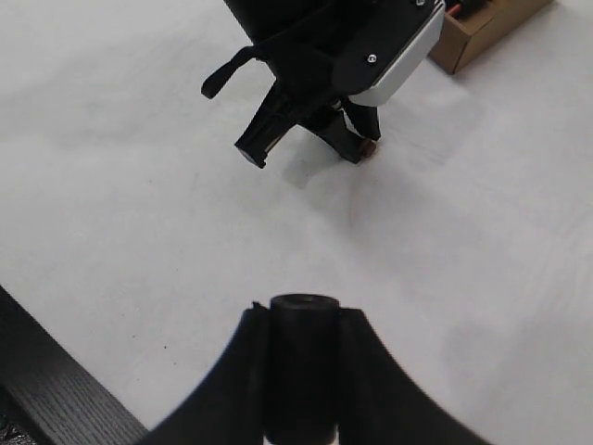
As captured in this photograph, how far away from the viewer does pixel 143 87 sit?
42.8 centimetres

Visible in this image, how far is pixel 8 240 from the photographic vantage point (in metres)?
0.372

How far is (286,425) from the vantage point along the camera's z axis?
0.101m

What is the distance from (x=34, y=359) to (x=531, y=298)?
0.374m

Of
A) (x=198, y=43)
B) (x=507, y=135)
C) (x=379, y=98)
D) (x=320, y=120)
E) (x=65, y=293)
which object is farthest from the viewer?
(x=198, y=43)

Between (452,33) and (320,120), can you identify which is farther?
(452,33)

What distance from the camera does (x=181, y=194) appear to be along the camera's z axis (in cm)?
38.6

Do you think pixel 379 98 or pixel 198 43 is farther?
pixel 198 43

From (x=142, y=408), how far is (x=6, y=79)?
332 mm

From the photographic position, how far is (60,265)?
364 millimetres

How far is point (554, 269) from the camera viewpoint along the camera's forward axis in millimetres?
355

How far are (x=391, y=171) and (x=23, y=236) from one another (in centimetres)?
31.1

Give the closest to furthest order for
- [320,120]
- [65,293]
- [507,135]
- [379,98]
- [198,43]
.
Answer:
[379,98] → [320,120] → [65,293] → [507,135] → [198,43]

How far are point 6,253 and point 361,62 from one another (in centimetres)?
32.3

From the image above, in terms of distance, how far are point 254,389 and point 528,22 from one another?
480mm

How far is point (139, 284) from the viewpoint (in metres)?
0.357

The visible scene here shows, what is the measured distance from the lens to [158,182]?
0.391 metres

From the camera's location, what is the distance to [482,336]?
13.29 inches

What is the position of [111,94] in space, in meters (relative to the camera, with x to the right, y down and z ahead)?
(-0.177, -0.101, 0.426)

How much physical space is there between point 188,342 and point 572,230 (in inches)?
12.40

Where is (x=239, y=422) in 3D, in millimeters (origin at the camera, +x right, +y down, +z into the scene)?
(-9, 33, 69)

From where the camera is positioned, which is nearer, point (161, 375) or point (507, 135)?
point (161, 375)

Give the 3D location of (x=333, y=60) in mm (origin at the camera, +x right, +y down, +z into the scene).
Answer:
(17, -74, 237)
